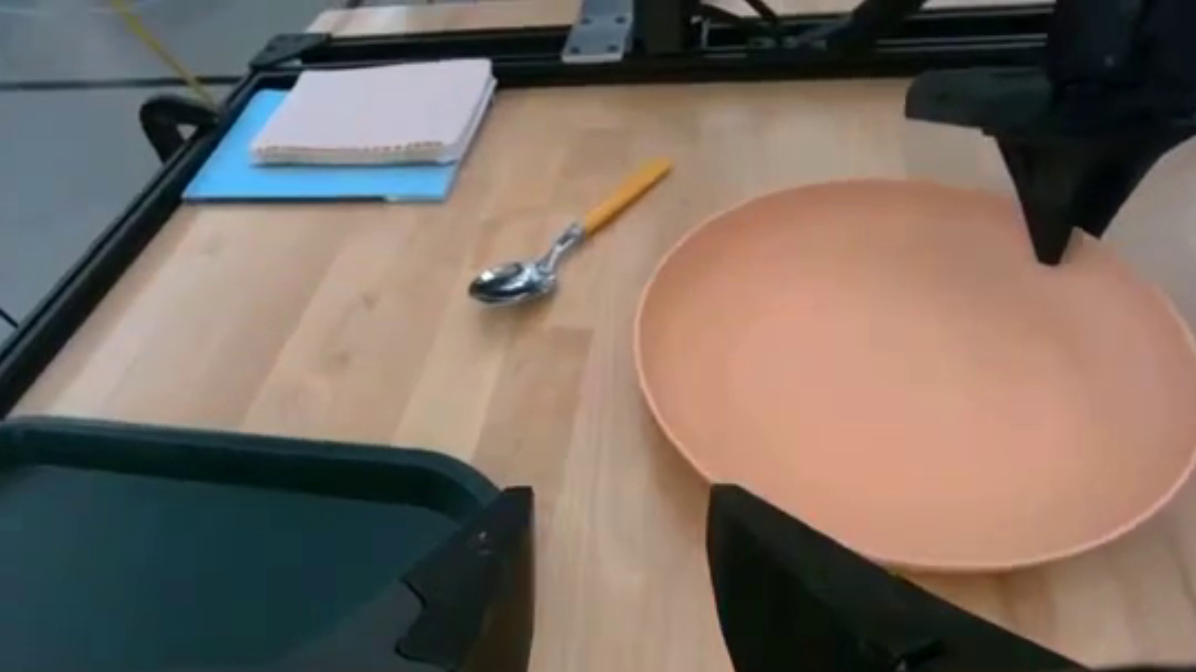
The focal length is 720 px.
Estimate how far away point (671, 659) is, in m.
0.30
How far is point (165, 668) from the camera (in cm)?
32.5
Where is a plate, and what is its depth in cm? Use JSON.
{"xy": [941, 389], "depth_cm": 36.4}
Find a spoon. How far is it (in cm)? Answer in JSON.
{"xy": [518, 282], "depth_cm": 43.2}
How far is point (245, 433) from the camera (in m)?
0.38
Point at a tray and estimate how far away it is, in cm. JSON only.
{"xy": [178, 611], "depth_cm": 34.2}
